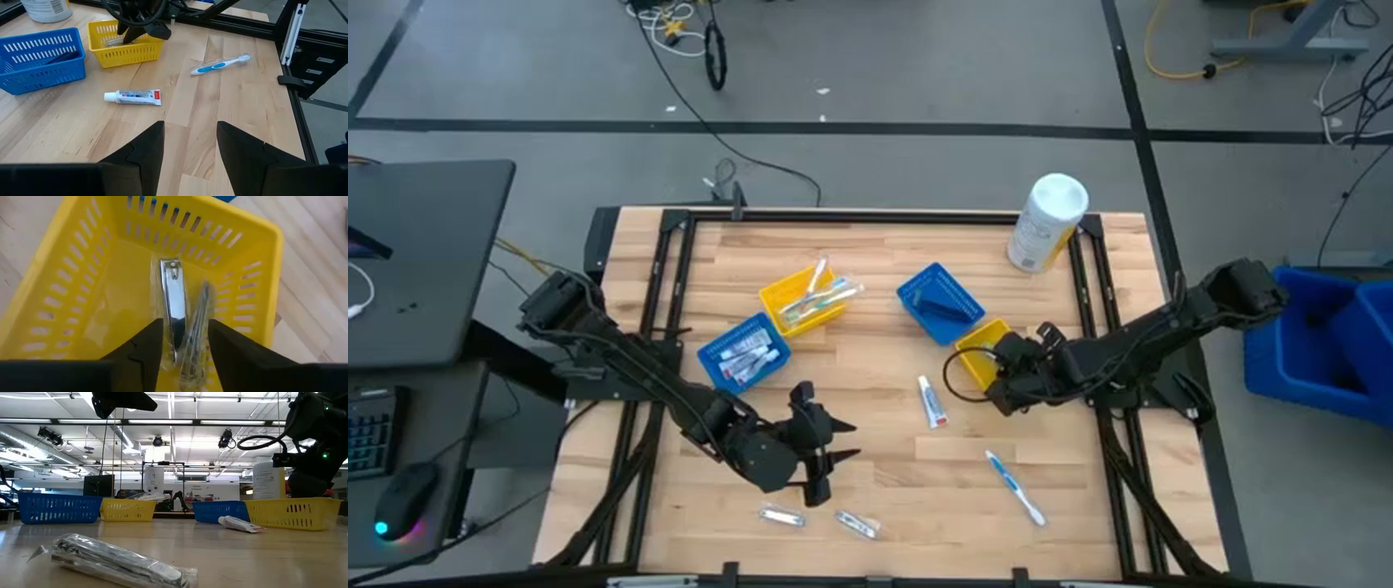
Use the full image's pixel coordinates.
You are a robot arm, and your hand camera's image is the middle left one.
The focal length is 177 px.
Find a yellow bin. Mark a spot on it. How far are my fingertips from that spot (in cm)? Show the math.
Where the fingertips would meet: at (189, 324), depth ≈ 10.9 cm
Yellow bin: at (76, 294), depth ≈ 10.4 cm
Forward = object depth - fingertip depth = 10.4 - 10.9 = -0.5 cm
Right of the fingertips ≈ -6.7 cm
Down from the fingertips ≈ -1.9 cm
Distance = √(forward² + right² + down²) = √((-0.5)² + (-6.7)² + (-1.9)²) = 7.0 cm
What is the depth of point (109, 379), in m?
0.036
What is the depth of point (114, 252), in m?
0.135
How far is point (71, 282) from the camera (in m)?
0.095
